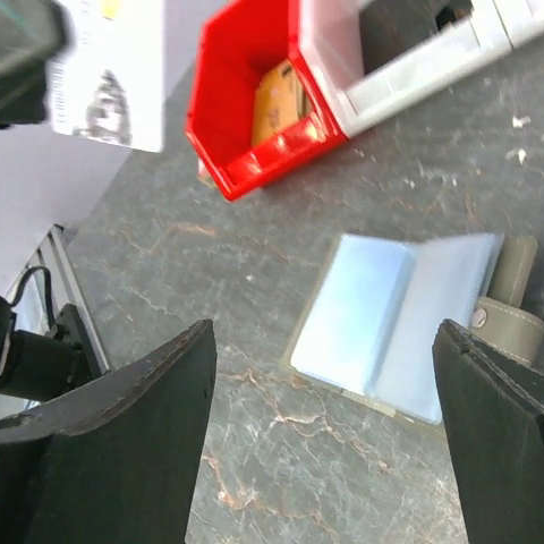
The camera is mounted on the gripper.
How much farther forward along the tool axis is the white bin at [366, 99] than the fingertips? 22.0 cm
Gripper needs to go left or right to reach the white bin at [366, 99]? right
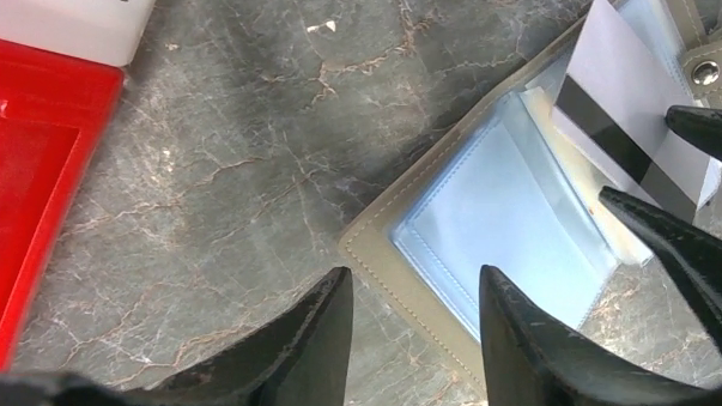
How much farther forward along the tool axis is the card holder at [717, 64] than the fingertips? 8.9 cm
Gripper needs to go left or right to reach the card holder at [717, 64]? right
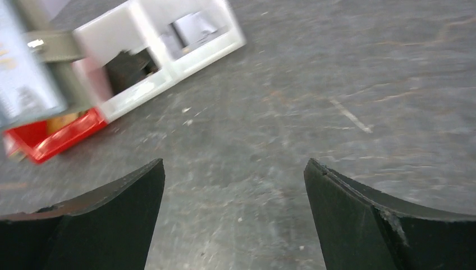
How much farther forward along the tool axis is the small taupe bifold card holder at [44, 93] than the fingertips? 7.0 cm
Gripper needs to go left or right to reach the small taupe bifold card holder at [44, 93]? left
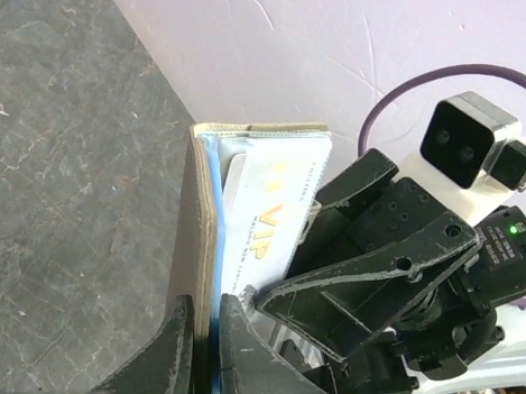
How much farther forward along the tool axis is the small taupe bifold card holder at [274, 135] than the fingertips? 6.9 cm
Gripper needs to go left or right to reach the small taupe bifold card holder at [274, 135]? right
